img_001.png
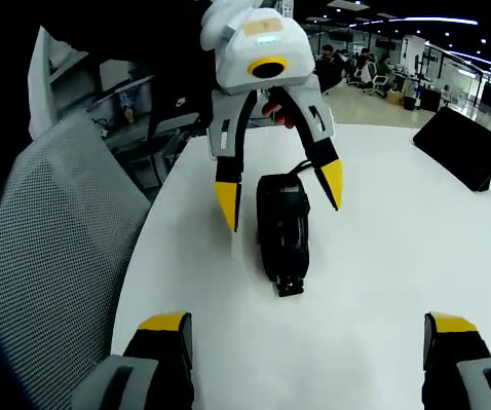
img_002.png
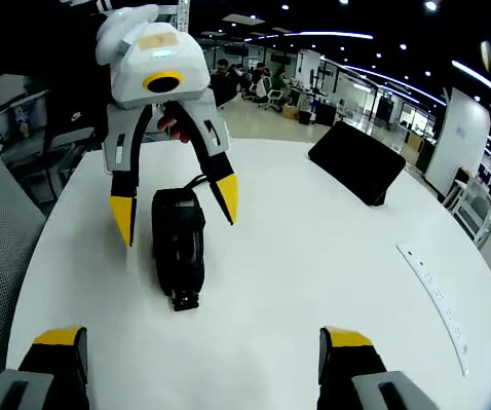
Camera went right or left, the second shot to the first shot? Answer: left
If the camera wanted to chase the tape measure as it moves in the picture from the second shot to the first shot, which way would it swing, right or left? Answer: right
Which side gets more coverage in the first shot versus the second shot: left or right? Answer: left
